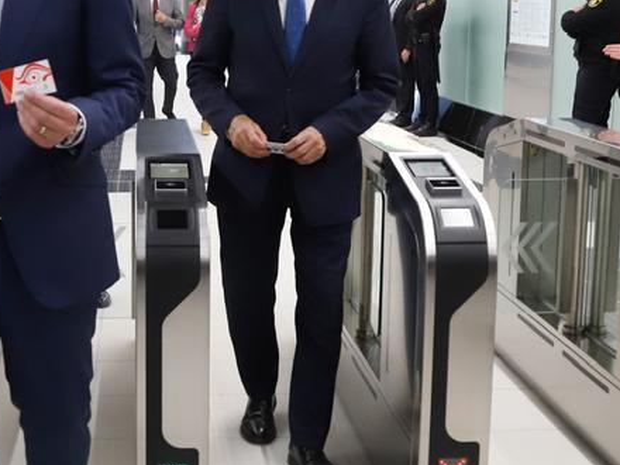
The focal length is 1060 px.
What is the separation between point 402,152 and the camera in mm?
3096

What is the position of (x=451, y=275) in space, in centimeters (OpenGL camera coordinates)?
(35, -11, -269)

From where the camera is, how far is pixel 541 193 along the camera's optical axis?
4062 millimetres

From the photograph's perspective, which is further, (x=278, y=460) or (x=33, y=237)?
(x=278, y=460)

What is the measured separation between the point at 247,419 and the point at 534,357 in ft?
4.04

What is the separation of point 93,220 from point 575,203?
229 cm

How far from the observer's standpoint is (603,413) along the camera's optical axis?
3413mm

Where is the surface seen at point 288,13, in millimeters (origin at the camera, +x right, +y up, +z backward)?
(-63, 600, -2879)

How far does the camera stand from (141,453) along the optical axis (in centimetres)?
262

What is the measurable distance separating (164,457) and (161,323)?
1.16ft

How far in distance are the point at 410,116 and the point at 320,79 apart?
8695 mm

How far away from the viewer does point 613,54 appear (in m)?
4.87

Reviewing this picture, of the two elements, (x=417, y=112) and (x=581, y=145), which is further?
(x=417, y=112)

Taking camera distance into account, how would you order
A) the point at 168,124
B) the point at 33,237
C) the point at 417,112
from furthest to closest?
the point at 417,112
the point at 168,124
the point at 33,237

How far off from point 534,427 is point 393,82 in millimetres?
1411

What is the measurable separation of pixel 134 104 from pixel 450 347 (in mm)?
1165

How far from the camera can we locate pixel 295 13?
2876mm

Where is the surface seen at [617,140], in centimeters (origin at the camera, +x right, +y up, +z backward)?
(96, 29, -346)

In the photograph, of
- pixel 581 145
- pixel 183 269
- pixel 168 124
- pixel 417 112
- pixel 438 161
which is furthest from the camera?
pixel 417 112

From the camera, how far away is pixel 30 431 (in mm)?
2126

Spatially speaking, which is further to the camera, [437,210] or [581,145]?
[581,145]

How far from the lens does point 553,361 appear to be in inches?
151

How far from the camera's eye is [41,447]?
213cm
